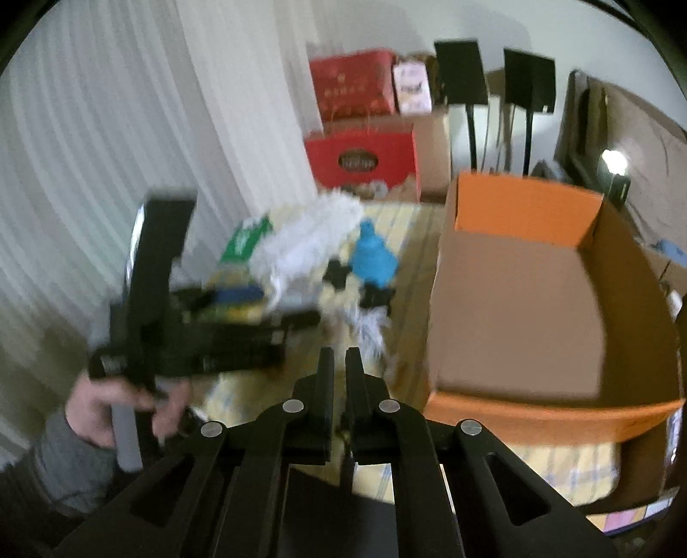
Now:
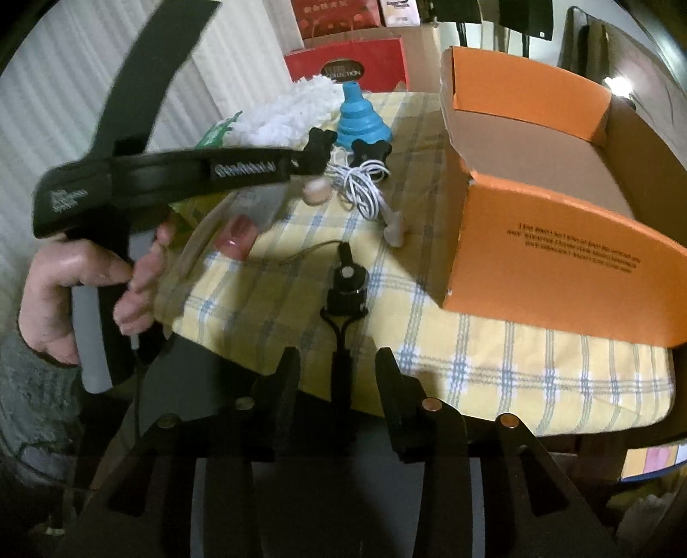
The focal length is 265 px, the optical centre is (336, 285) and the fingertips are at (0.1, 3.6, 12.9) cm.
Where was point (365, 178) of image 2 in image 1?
[371, 328]
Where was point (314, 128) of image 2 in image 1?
[333, 258]
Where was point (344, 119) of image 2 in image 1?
[359, 256]
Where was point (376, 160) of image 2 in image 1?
[382, 307]
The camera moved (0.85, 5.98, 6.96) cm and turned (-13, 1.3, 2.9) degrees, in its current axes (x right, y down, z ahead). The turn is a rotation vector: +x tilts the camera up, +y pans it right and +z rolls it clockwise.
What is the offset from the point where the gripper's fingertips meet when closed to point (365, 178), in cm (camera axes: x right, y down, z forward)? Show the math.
In image 1: (371, 328)
Lens distortion: too large to triangulate
Estimated depth ≈ 18.3 cm
Right of the camera ≈ 2.1 cm
Down from the camera ≈ -7.9 cm
Offset = (right, down, depth) - fingertips = (2.1, -7.9, 18.3) - (0.1, 3.6, 12.9) = (2.0, -11.5, 5.4) cm
Would closing now pinch that exact spot? no
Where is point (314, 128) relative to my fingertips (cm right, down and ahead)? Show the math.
In image 1: (333, 258)
Lens distortion: too large to triangulate
Estimated depth ≈ 24.5 cm
Right of the camera ≈ -2.3 cm
Down from the camera ≈ -16.7 cm
Offset = (right, down, depth) - fingertips = (-2.3, -16.7, 24.5) - (0.1, 3.6, 12.9) = (-2.4, -20.3, 11.6) cm
Would closing now pinch that exact spot? no
